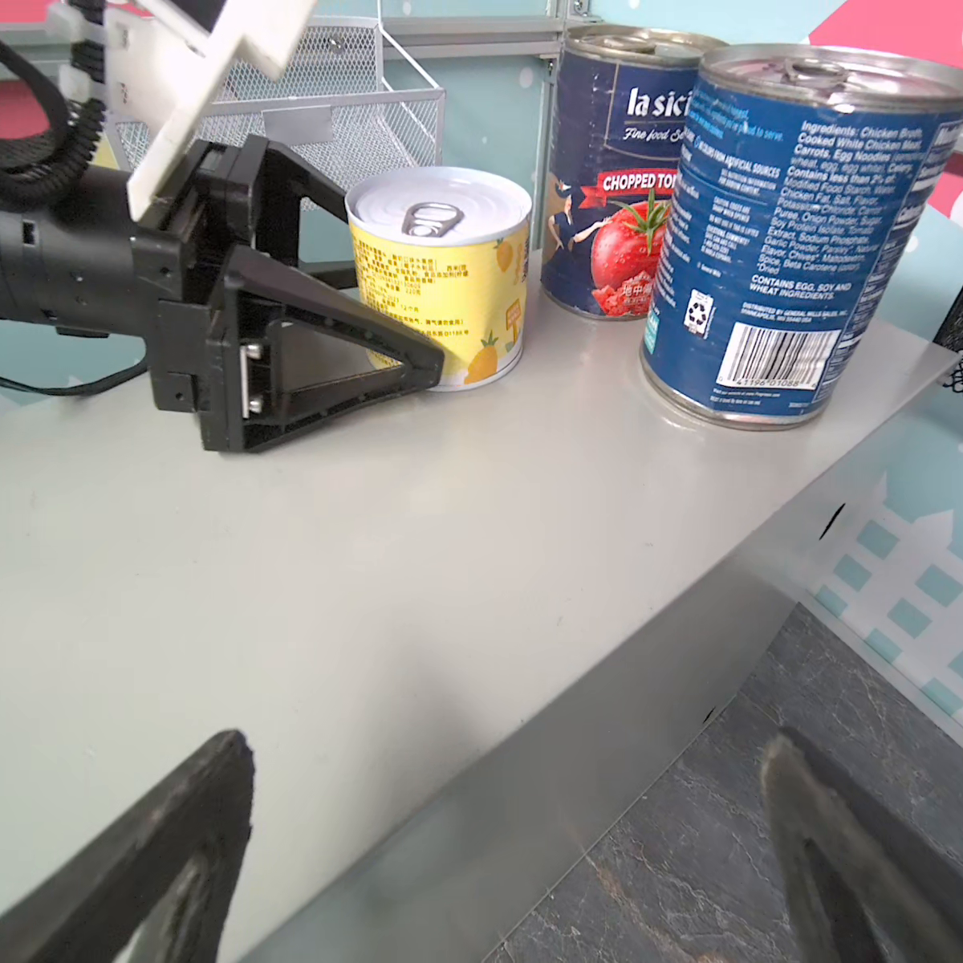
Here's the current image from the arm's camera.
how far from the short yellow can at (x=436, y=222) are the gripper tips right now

The separation between the fingertips and the short yellow can at (x=436, y=222) measures 7 in.

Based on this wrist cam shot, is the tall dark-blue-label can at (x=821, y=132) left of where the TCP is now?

No.

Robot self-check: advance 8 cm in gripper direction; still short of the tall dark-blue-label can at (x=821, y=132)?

Yes.

